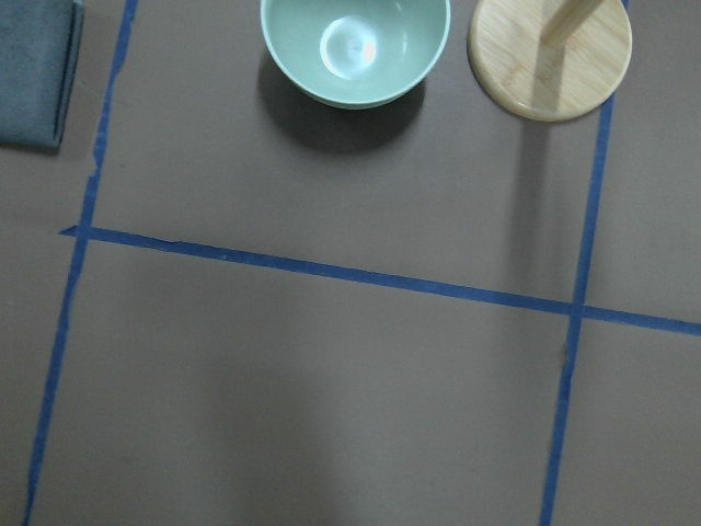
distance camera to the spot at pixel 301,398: 40 centimeters
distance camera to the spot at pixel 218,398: 40 centimeters
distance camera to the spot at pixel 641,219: 42 centimeters
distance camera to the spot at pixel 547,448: 41 centimeters
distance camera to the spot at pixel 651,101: 42 centimeters
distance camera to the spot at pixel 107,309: 40 centimeters
